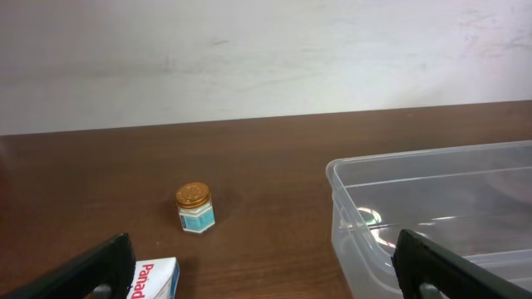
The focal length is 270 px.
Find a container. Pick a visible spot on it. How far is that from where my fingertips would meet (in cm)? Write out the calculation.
Where the fingertips would meet: pixel (264, 245), depth ≈ 9.5 cm
Container: pixel (193, 195), depth ≈ 30.8 cm
Forward = object depth - fingertip depth = 30.8 - 9.5 = 21.3 cm
Right of the fingertips ≈ -8.3 cm
Down from the fingertips ≈ 1.8 cm
Distance = sqrt(forward^2 + right^2 + down^2) = sqrt(21.3^2 + (-8.3)^2 + 1.8^2) = 22.9 cm
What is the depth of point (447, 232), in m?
0.311
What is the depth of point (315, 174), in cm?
42.7
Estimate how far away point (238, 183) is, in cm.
40.9
